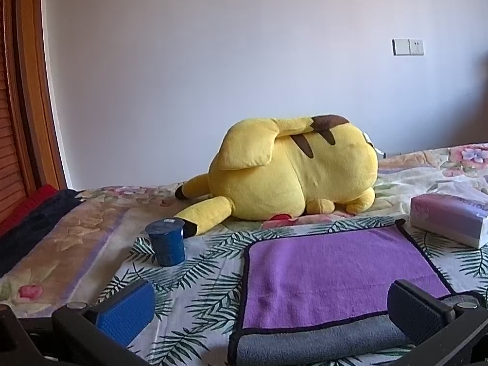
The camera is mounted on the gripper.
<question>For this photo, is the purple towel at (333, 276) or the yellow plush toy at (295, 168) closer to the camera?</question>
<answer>the purple towel</answer>
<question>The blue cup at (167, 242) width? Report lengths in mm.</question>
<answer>57 mm</answer>
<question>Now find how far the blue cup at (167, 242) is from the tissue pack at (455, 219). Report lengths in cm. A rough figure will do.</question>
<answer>48 cm</answer>
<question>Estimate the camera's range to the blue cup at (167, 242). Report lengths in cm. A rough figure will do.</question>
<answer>57 cm</answer>
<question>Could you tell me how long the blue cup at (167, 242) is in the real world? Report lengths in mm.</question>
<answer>81 mm</answer>
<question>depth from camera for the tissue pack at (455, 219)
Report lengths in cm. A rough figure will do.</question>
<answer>56 cm</answer>
